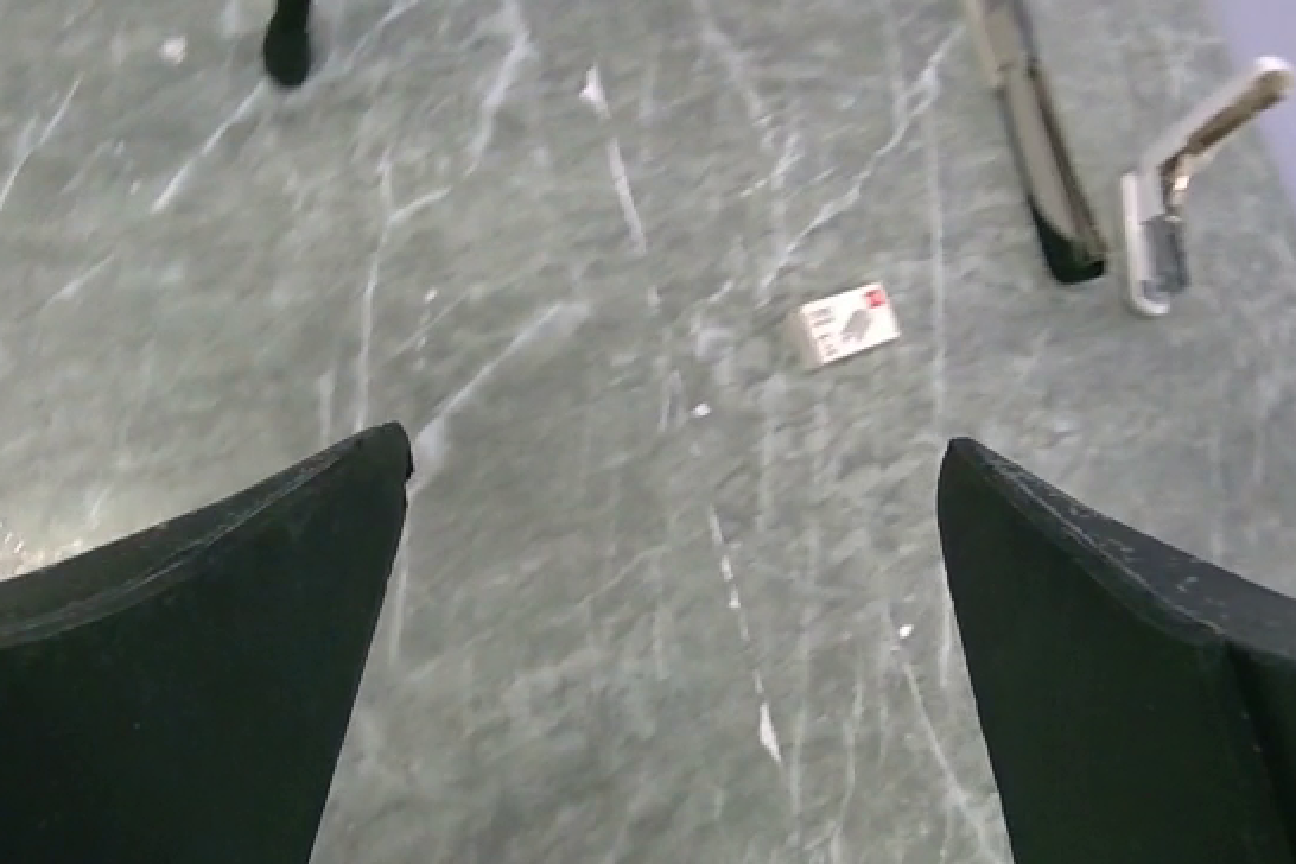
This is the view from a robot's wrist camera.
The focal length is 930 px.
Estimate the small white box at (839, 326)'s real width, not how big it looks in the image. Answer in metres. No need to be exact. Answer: ~0.03 metres
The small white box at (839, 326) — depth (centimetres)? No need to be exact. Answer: ~46 centimetres
